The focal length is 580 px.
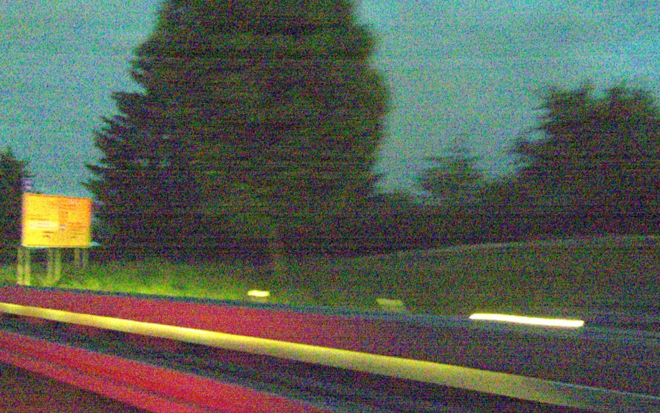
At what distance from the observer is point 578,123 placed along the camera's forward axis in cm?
3834

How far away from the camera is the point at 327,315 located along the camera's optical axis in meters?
19.8

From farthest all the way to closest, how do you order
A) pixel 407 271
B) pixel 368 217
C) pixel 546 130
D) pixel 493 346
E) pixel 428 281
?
1. pixel 546 130
2. pixel 368 217
3. pixel 407 271
4. pixel 428 281
5. pixel 493 346

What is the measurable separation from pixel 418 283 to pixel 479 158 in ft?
31.7

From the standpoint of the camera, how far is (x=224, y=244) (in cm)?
3787

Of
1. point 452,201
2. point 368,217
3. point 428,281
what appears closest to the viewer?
point 428,281

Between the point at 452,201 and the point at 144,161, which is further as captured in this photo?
the point at 144,161

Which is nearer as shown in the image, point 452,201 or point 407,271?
point 407,271

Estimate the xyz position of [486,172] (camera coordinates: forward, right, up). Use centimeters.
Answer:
(2694, 743, 155)

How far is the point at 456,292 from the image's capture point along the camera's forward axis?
18.5 m

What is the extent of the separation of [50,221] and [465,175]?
27.0 meters

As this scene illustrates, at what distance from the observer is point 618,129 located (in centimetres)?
3561

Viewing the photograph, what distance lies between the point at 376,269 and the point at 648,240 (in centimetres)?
955

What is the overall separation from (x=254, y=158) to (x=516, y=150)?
28.2 m

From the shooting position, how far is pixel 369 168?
21.6m

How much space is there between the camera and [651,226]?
2088cm

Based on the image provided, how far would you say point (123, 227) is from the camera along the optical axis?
4555 cm

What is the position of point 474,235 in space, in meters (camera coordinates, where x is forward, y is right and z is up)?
(25.36, 6.47, -1.24)

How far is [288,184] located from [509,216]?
31.3ft

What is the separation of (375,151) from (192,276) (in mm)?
12145

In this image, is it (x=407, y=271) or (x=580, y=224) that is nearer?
(x=407, y=271)

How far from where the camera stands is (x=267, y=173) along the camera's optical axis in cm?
2220

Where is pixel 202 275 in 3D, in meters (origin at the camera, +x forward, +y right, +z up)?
(29.31, -6.40, -3.41)
